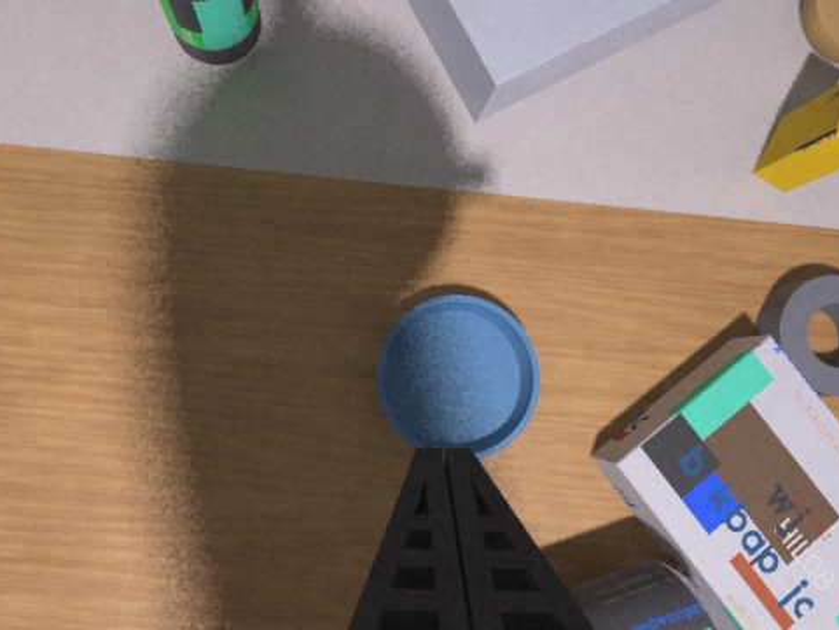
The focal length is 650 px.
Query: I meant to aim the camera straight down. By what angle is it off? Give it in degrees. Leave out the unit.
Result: 10
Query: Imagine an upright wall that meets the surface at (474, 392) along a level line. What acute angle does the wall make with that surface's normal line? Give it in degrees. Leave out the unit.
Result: 0
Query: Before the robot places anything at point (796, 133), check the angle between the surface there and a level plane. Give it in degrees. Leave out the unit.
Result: 90
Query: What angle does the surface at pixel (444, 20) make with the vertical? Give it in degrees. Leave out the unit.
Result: 0
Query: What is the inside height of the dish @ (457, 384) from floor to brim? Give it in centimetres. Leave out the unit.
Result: 1.2
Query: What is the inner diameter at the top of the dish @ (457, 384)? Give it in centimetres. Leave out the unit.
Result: 7.2
